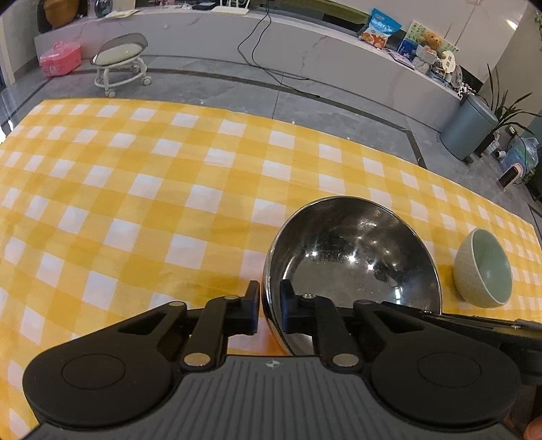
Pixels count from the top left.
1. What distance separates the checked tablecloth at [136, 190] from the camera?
~220 millimeters
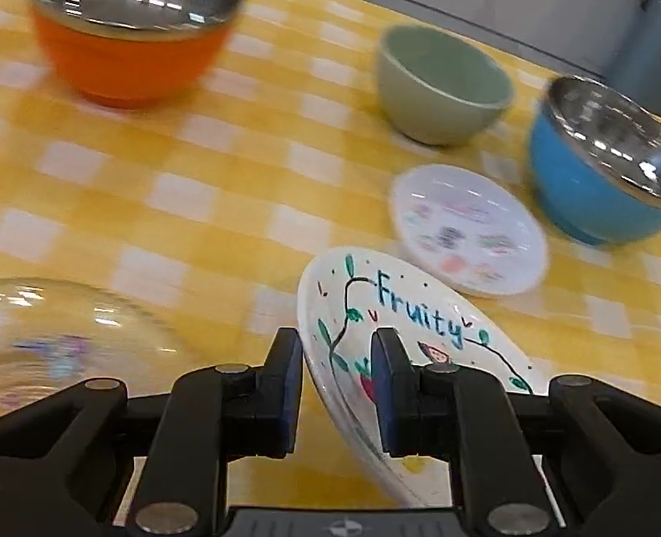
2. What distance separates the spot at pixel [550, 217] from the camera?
~373 millimeters
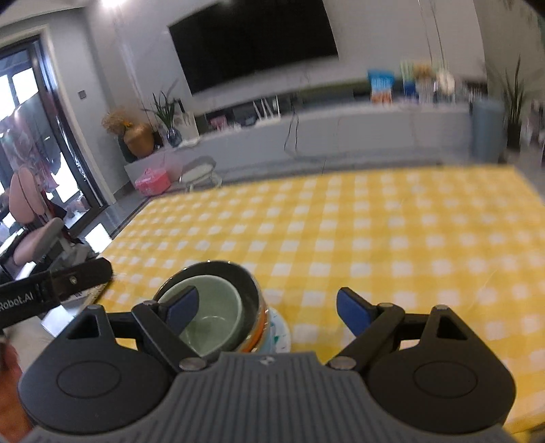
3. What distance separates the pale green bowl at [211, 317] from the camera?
~268 millimeters
